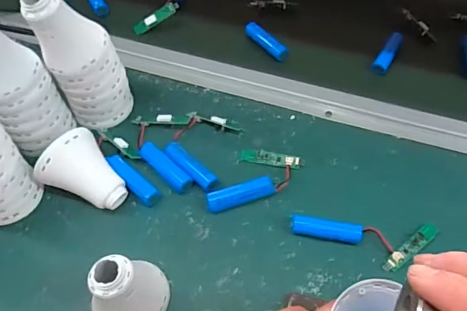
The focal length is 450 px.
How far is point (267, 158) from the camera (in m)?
0.480
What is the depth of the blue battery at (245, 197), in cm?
45.5
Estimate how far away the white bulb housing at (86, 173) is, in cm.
43.1
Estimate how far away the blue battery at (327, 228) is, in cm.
44.0
